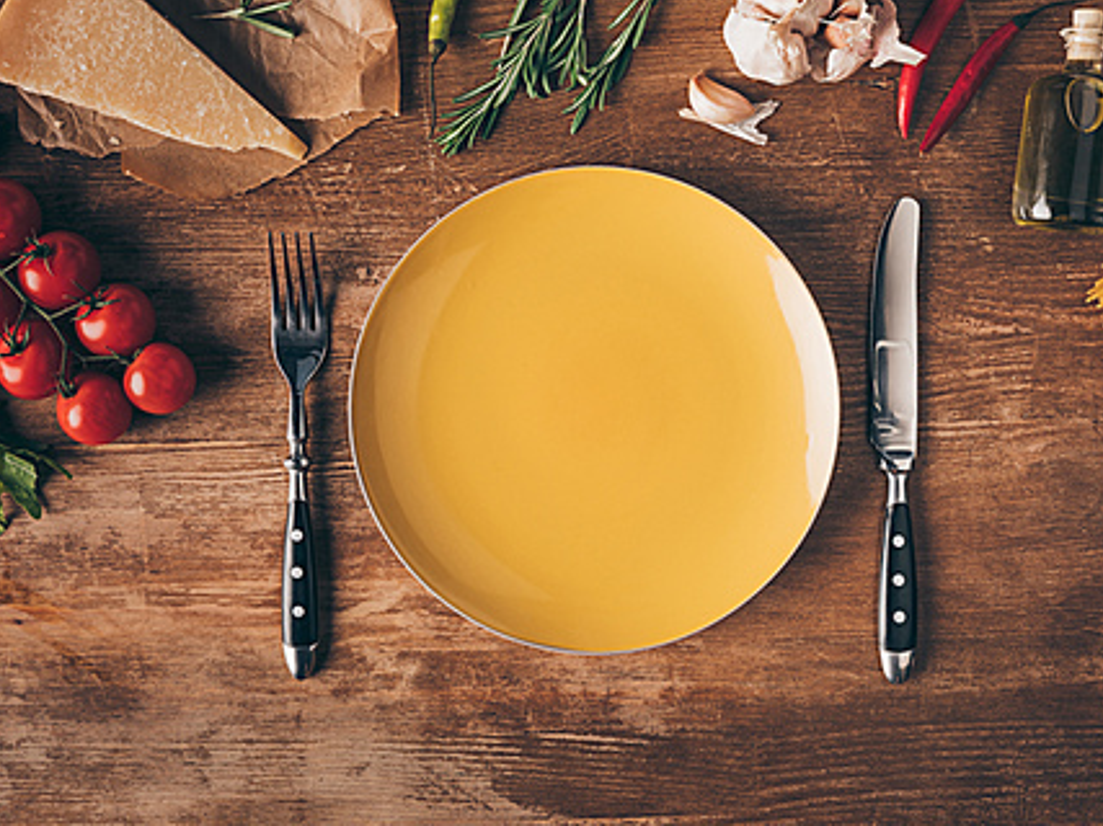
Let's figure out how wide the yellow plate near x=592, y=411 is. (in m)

Somewhere near 0.228 metres.

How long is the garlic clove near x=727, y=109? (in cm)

That's around 4.0 centimetres.

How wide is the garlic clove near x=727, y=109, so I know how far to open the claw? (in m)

roughly 0.019 metres

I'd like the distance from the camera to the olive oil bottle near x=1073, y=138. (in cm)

That's 39.9 centimetres.

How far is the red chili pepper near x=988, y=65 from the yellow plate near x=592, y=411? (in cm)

I'd say 24.5 centimetres.

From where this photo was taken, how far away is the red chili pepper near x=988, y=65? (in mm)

Somewhere near 414 millimetres.

